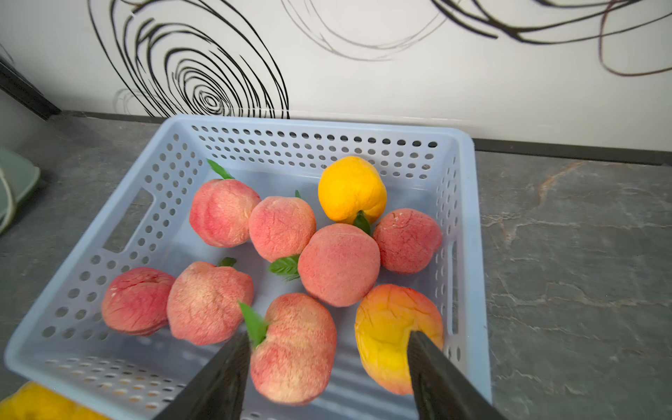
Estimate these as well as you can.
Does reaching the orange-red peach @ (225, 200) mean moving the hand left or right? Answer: Left
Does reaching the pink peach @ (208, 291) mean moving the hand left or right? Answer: Left
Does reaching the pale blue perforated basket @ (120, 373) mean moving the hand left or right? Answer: Left
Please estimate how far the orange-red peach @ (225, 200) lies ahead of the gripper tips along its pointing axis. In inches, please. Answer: 5.9 in
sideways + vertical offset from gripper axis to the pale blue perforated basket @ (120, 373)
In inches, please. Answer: 6.9 in to the left, 4.6 in down
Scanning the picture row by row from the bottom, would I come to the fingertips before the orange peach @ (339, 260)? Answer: Yes
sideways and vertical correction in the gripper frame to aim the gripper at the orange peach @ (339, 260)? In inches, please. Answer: 0.3 in to the right, 1.2 in down
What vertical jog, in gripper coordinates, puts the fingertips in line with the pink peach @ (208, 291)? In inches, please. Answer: 2.4 in down
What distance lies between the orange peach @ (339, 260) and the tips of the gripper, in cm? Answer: 9.3 cm
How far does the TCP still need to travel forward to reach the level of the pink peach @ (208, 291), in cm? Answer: 8.7 cm
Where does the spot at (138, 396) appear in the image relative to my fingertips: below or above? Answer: Below
